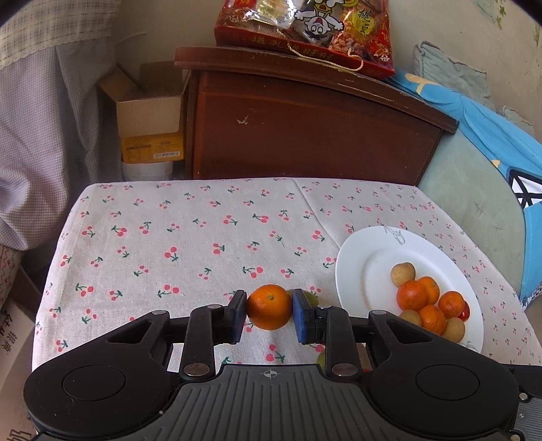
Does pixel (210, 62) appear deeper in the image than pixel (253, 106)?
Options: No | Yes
No

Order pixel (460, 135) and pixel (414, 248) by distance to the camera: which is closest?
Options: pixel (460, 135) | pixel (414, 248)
pixel (414, 248)

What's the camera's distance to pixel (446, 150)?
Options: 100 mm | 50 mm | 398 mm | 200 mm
398 mm

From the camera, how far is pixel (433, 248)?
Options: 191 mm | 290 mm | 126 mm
290 mm

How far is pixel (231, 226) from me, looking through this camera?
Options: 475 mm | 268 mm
268 mm

